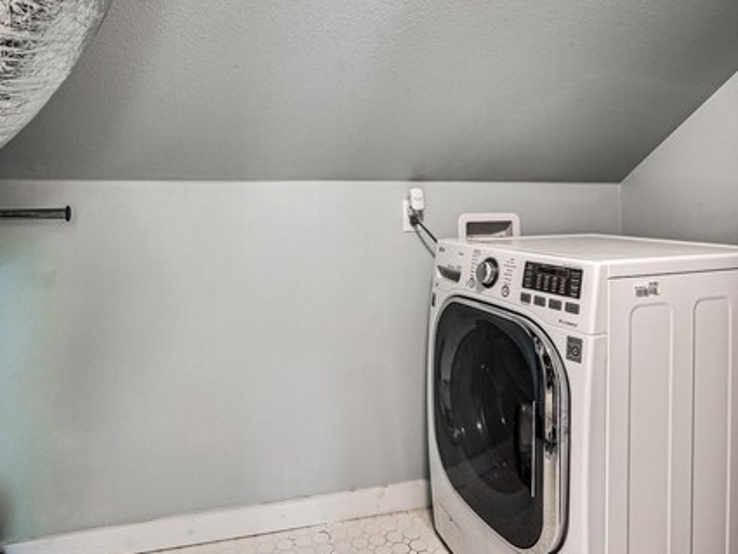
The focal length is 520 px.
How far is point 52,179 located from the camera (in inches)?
59.1

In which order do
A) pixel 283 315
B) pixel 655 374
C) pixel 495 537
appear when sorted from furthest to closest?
pixel 283 315 > pixel 495 537 > pixel 655 374

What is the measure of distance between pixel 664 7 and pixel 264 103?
3.54ft

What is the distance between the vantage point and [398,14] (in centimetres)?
117

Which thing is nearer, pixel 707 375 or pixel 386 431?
pixel 707 375

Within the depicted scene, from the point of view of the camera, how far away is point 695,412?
1.17 meters

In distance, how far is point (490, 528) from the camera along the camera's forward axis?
1.39 m

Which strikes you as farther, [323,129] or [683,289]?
[323,129]

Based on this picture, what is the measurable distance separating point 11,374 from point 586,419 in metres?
1.55

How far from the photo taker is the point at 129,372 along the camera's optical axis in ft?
5.38

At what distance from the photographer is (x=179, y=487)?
1.72m

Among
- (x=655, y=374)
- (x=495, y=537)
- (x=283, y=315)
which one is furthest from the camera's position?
(x=283, y=315)

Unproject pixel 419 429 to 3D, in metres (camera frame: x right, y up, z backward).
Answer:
(0.18, -0.54, -1.91)

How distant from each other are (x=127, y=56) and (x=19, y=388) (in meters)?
1.03

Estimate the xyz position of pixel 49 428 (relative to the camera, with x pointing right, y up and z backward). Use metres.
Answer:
(-0.95, -0.44, -1.60)

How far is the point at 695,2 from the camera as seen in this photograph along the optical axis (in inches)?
50.2

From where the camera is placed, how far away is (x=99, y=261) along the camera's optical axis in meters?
1.57

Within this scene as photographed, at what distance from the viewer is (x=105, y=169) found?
4.90ft

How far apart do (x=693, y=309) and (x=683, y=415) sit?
9.1 inches

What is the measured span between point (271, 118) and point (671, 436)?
1246 millimetres

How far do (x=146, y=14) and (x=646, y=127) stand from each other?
1.60 m

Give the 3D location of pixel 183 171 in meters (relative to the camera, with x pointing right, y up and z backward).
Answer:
(-0.56, 0.33, -1.56)
